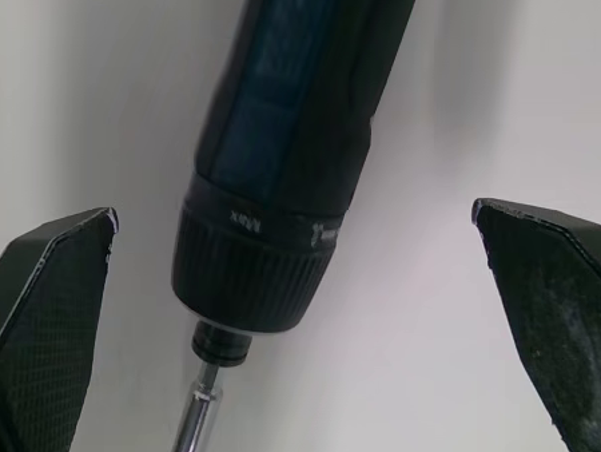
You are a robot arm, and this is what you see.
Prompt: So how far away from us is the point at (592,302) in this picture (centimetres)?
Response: 7.3 centimetres

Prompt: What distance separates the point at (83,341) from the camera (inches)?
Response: 3.3 inches

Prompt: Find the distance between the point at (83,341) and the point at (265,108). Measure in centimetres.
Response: 5.4 centimetres

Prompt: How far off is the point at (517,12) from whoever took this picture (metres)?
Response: 0.134 metres

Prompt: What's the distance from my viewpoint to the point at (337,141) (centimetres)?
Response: 11.0 centimetres

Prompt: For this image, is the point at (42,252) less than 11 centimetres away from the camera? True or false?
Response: true

